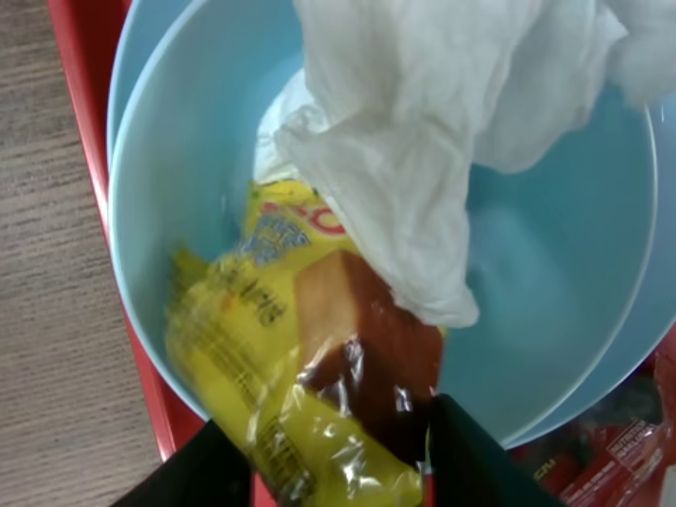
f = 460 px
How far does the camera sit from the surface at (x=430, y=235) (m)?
0.072

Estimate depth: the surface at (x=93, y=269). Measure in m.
0.139

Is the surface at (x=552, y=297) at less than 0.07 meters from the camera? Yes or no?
No

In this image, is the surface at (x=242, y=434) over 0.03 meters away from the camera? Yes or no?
Yes

